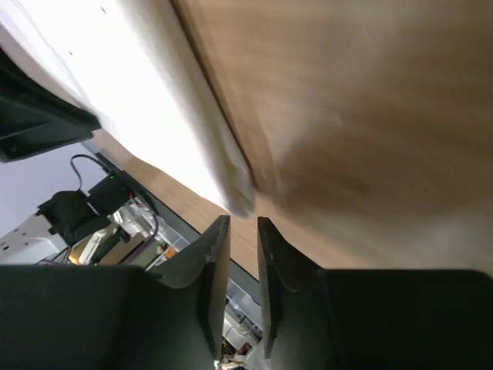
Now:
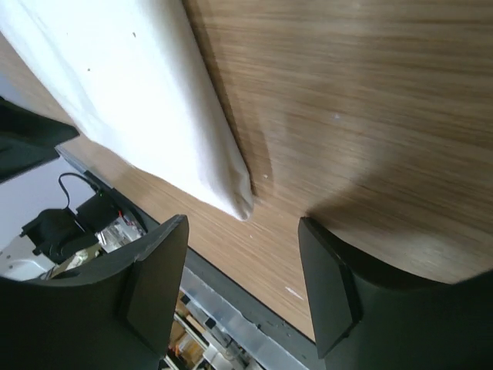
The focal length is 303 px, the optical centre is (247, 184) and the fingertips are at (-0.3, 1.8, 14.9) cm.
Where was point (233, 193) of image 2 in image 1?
[231, 189]
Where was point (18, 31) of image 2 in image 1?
[12, 19]
